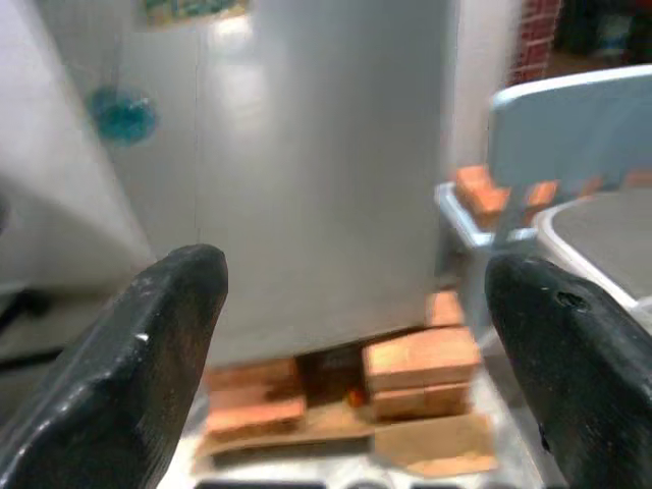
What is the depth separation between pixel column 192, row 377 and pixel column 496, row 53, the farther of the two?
82.7 cm
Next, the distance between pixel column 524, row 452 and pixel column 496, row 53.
84.2 cm
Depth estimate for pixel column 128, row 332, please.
6.2 cm
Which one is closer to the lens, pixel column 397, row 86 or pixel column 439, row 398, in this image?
Pixel column 397, row 86
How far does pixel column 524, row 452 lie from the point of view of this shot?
82.6 cm
